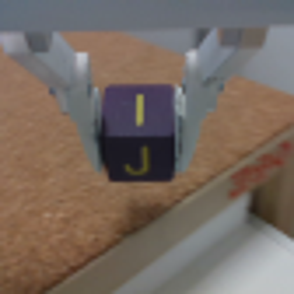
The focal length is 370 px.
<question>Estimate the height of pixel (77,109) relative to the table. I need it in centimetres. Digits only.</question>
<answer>9.0</answer>
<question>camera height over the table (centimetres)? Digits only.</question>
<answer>17.0</answer>
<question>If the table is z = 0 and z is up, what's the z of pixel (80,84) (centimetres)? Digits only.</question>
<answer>10.4</answer>
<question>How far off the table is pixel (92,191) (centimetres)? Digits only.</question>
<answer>0.0</answer>
